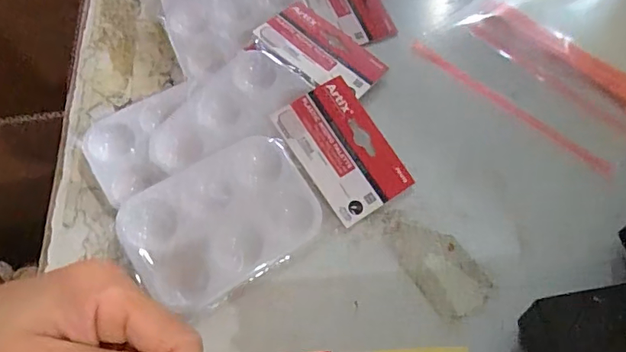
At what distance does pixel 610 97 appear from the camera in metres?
0.384

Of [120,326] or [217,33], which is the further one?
[217,33]

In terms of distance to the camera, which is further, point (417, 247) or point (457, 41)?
point (457, 41)

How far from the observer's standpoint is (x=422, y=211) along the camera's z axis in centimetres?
34.3

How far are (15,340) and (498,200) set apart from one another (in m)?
0.300

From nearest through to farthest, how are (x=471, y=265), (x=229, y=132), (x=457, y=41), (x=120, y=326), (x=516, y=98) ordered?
1. (x=120, y=326)
2. (x=471, y=265)
3. (x=229, y=132)
4. (x=516, y=98)
5. (x=457, y=41)

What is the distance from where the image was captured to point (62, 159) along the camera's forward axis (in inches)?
15.17

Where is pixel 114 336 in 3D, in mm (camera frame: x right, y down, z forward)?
(-74, 60, 179)

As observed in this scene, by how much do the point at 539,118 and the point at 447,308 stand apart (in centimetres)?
18.6

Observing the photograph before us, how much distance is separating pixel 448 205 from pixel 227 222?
0.159 metres

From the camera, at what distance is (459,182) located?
35.6 cm

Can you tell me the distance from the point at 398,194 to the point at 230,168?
0.403ft

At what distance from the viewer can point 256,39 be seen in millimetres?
397

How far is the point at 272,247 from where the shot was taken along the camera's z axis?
0.324 metres

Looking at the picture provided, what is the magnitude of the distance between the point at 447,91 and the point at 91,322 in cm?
32.3

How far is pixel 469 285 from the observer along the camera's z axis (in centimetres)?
30.8

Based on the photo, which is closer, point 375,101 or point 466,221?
point 466,221

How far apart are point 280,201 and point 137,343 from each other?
0.547 feet

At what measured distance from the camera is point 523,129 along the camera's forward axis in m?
0.377

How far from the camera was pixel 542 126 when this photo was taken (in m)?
0.381

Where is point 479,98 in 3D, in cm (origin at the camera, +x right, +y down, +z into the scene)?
(13.9, -6.4, 39.4)

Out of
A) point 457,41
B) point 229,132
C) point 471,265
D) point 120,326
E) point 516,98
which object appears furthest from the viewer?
point 457,41

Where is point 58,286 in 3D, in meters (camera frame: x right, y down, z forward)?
(-0.090, 0.040, 0.172)
